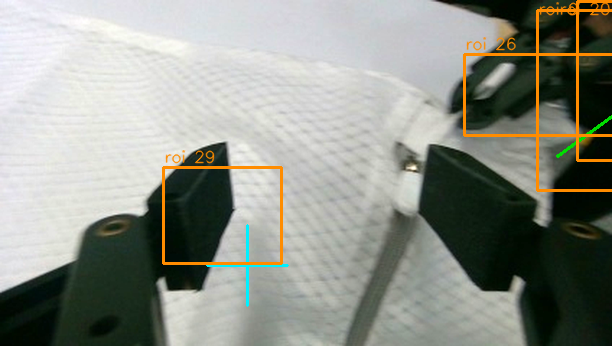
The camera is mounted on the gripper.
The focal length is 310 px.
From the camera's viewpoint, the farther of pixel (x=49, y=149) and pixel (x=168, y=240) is pixel (x=49, y=149).
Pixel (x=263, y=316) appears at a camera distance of 142 mm.
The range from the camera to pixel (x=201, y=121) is 186 mm.
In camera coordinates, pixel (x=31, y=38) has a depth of 213 mm.
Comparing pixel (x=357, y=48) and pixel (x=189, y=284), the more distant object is pixel (x=357, y=48).
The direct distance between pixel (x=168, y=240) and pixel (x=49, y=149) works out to 155 mm.
